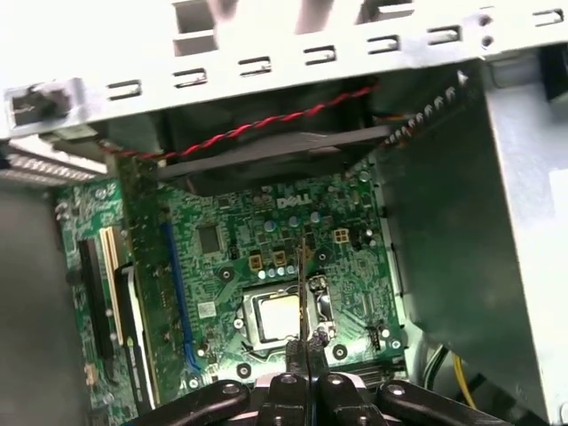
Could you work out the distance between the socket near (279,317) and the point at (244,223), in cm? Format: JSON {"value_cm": 7.6}
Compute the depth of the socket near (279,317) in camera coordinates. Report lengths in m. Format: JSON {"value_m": 0.265}
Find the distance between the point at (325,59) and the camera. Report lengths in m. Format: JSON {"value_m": 0.117}
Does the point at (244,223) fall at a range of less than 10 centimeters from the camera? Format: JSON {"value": false}
